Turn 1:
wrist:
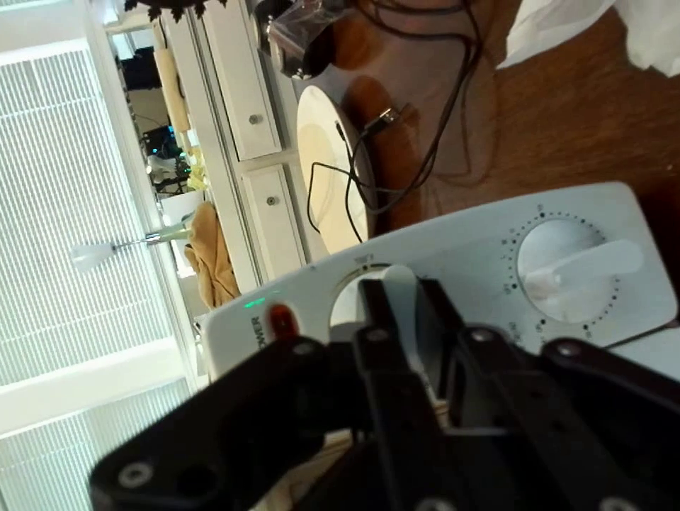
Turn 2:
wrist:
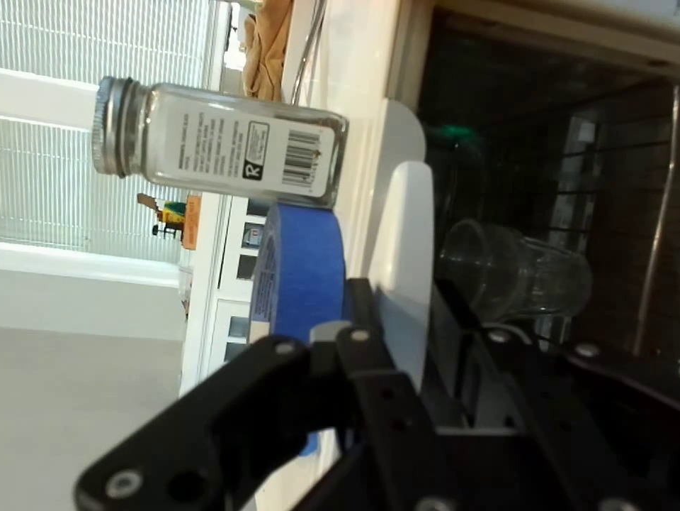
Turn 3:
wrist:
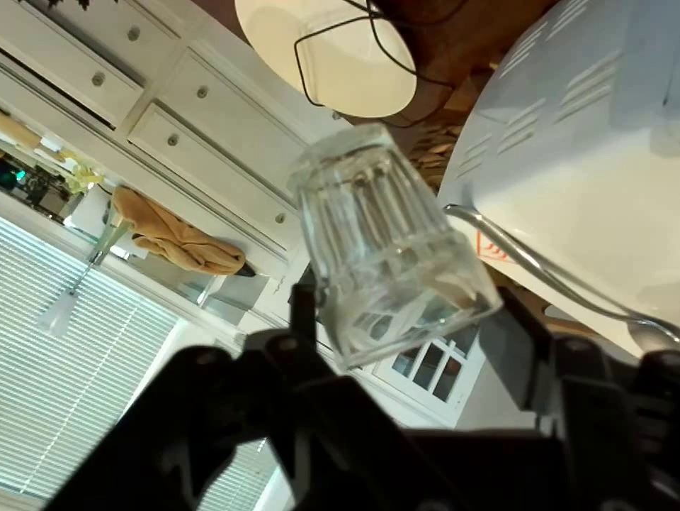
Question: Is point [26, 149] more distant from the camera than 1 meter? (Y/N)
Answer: Y

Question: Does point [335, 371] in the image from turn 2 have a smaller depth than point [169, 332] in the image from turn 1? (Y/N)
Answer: Y

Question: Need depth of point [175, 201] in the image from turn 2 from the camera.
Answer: ~2.11 meters

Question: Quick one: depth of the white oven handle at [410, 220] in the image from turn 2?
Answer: ~0.17 meters

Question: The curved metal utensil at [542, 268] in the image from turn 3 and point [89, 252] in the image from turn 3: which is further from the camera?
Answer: point [89, 252] in the image from turn 3

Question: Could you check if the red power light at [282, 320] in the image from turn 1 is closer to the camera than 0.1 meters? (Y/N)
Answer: N

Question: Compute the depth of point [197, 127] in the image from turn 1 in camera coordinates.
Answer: ~1.63 meters

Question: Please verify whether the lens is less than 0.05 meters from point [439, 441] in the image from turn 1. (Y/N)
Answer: N

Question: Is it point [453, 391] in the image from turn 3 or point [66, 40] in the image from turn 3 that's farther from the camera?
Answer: point [453, 391] in the image from turn 3

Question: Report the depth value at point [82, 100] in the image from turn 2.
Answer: ~1.89 meters

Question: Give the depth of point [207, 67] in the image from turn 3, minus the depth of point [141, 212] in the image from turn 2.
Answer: -0.57 meters

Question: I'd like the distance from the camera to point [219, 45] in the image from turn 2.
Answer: ~1.87 meters

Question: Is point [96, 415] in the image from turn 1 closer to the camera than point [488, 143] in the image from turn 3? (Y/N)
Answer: N

